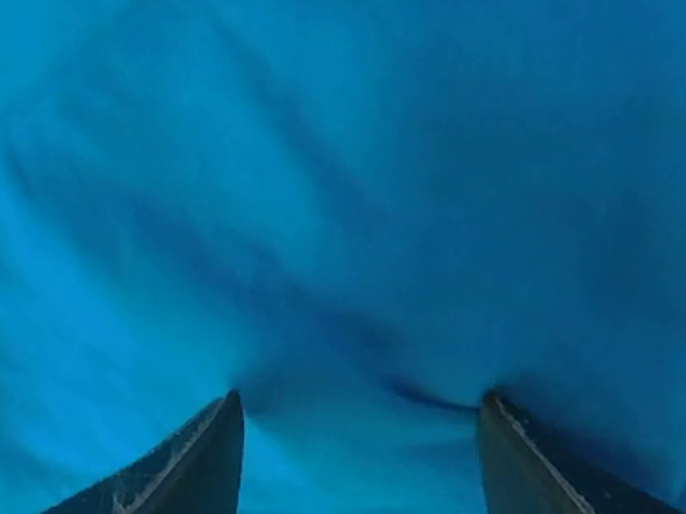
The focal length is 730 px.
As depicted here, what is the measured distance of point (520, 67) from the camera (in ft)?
0.426

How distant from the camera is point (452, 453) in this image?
0.151 m

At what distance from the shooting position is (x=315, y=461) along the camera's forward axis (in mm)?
155

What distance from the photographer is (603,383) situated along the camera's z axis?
0.138 metres

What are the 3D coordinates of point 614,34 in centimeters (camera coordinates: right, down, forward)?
(4.6, -3.8, 12.4)

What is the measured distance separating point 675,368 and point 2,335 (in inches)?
5.81

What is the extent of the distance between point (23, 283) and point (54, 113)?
0.038 metres

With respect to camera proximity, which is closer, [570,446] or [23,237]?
[570,446]

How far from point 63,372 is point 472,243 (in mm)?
99

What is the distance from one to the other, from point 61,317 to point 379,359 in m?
0.072

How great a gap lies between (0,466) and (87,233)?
0.222 feet

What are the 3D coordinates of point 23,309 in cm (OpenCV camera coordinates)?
(-7.3, 1.2, 16.6)

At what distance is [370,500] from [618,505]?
7.8cm

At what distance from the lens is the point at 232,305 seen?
15.5 centimetres

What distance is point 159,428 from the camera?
6.47 inches

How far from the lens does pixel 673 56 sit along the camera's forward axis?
123 millimetres

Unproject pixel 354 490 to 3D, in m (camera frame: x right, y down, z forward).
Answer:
(0.002, 0.051, 0.155)

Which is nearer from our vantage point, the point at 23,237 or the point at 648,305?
the point at 648,305

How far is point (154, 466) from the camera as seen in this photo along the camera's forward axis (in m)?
0.104

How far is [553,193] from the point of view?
0.135 m

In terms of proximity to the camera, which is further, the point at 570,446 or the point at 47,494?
the point at 47,494
